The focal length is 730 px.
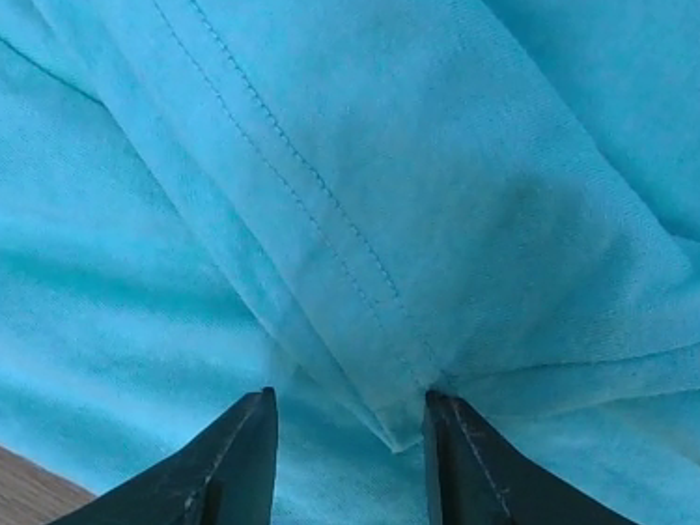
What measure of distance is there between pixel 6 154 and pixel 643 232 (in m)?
0.121

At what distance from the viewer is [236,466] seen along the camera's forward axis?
0.102 m

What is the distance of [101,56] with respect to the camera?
139 millimetres

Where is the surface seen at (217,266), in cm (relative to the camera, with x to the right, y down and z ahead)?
(-2.7, 0.1, 15.0)

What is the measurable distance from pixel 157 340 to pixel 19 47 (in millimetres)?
63

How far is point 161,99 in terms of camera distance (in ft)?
0.443

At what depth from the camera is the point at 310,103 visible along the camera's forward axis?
0.410 ft

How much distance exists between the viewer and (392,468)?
0.149 meters

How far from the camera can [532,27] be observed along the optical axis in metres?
0.127

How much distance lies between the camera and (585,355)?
123mm

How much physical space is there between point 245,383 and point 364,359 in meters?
0.031

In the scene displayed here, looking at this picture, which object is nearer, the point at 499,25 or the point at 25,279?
the point at 499,25

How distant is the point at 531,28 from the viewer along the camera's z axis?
12.7 centimetres

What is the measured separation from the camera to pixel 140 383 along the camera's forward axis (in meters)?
0.157

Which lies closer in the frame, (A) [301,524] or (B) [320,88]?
(B) [320,88]

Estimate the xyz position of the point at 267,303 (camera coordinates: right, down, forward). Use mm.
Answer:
(-16, 8, 142)

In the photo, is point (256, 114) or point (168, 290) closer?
point (256, 114)

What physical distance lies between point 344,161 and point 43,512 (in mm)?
133

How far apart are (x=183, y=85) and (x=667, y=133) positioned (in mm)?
84

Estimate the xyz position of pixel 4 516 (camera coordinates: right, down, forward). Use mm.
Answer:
(-94, 69, 195)

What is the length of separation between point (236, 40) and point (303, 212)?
3.1cm
